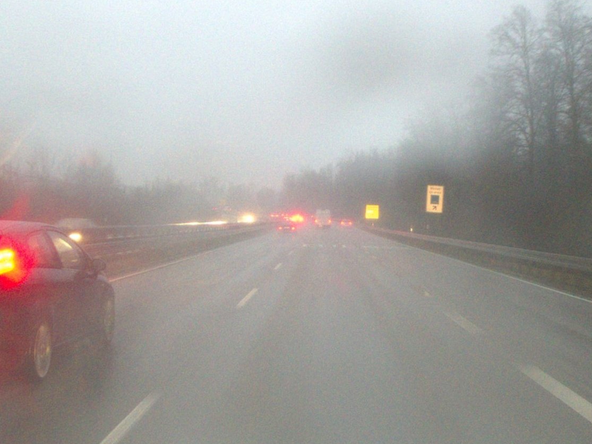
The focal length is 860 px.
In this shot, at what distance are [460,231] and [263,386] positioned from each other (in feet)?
179

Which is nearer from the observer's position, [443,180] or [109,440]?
[109,440]

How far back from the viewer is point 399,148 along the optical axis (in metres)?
61.5

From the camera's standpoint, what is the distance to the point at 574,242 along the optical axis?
107ft

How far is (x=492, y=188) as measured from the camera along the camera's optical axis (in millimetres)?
60712

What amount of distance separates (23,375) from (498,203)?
55.8m

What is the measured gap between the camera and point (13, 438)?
5.93 meters

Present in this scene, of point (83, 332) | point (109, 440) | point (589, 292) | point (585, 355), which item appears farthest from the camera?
point (589, 292)

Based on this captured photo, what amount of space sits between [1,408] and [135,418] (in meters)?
0.97

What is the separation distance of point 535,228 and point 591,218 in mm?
8562

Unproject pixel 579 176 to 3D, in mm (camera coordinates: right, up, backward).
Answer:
(11565, 1771, -34340)

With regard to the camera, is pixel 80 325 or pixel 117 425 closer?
pixel 117 425

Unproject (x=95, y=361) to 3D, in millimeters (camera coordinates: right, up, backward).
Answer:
(-2108, -1403, -9210)

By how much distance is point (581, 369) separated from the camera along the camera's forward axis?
355 inches

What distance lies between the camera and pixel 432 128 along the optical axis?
6122cm

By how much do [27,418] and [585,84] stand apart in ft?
94.2

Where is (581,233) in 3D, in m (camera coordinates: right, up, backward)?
(10.77, -0.41, -31.71)

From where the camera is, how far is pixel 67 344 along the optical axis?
8.73m

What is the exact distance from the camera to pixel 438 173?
61.3m

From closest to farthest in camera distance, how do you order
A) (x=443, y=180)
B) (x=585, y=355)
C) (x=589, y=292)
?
1. (x=585, y=355)
2. (x=589, y=292)
3. (x=443, y=180)

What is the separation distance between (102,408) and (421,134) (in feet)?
184

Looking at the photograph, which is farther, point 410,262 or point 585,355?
point 410,262

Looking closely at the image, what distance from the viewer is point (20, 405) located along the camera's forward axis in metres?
6.89
